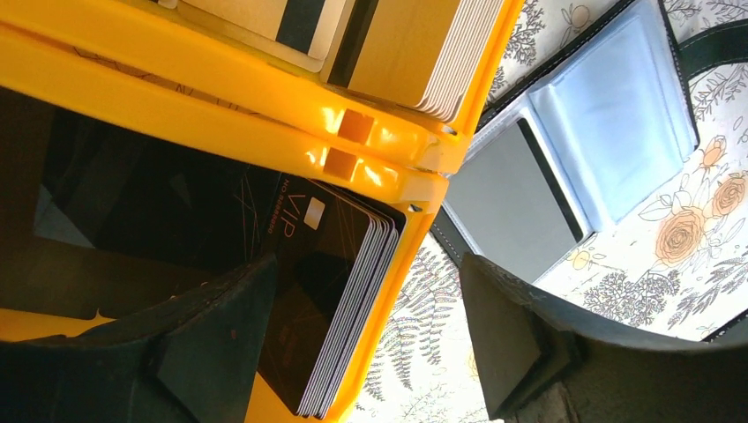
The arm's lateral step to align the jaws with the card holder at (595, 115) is 0.11 m right.
